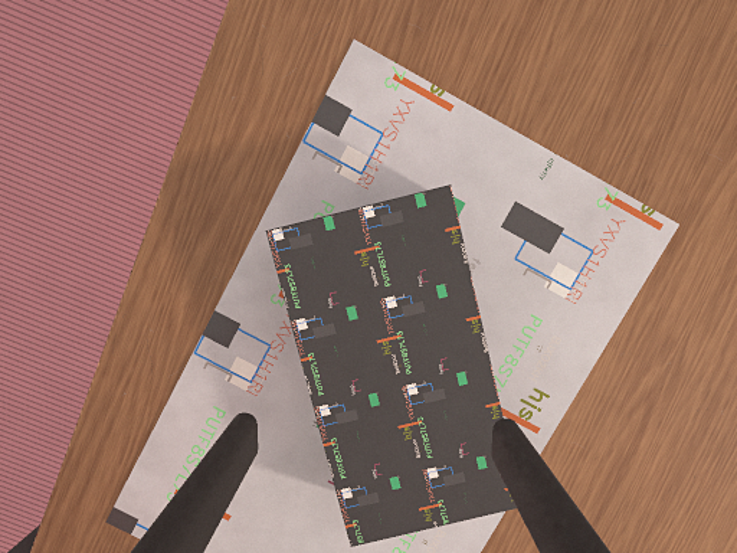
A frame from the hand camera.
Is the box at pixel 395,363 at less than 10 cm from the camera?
no
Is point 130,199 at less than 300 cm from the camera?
yes
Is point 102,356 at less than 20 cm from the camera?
no
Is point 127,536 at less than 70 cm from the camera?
yes
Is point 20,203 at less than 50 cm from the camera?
no
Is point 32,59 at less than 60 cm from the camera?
no
